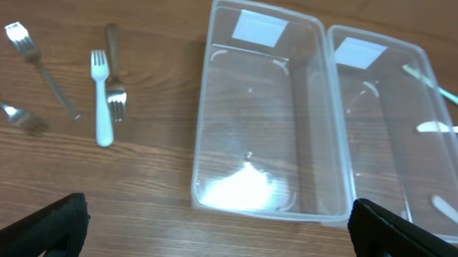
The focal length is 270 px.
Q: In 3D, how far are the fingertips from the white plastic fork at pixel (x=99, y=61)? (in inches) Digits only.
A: 15.6
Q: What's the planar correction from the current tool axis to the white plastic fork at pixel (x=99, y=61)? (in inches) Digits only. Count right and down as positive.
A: (-7.5, 1.7)
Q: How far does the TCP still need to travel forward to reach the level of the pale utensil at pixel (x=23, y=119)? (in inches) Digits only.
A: 9.9
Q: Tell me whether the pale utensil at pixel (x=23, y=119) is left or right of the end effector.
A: left
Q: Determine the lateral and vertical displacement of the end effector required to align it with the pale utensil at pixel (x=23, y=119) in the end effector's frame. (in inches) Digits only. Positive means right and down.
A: (-10.5, 3.8)
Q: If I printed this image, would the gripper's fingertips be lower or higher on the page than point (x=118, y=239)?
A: higher
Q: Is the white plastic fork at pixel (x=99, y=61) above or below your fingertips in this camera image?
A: above
